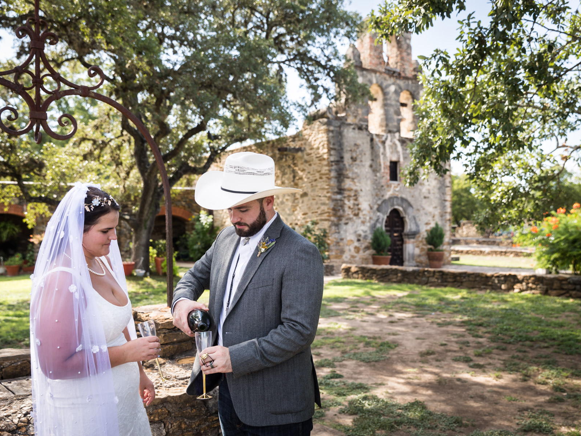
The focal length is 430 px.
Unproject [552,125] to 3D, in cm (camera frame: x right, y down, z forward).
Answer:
(448, -158, 745)

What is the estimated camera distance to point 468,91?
18.4ft

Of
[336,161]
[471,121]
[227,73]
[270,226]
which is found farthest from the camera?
[336,161]

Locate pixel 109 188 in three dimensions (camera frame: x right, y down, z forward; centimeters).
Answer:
(-558, -91, 1318)

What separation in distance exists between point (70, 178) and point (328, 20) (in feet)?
27.5

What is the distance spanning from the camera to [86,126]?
13.7 m

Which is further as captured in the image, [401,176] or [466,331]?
[401,176]

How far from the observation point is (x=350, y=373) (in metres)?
4.95

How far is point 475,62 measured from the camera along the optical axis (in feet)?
16.8

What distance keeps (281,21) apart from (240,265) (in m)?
11.5

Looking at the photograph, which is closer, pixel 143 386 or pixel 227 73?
pixel 143 386

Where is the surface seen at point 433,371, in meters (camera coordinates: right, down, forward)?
(1.65, 1.78, 5.00)

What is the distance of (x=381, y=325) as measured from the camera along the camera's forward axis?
7.27 m

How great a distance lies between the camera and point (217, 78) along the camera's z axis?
923 cm

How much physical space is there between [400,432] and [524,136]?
18.2 feet

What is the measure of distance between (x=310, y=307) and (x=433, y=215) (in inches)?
627

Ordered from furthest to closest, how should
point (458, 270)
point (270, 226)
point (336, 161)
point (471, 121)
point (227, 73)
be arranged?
1. point (336, 161)
2. point (458, 270)
3. point (227, 73)
4. point (471, 121)
5. point (270, 226)

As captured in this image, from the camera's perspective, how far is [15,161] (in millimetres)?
9831

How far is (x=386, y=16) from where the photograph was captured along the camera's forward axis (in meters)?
5.33

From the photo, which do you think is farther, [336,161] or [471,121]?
[336,161]

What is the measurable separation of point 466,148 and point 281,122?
244 inches

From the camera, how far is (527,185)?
7.43 metres

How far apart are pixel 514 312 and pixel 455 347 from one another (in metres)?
2.78
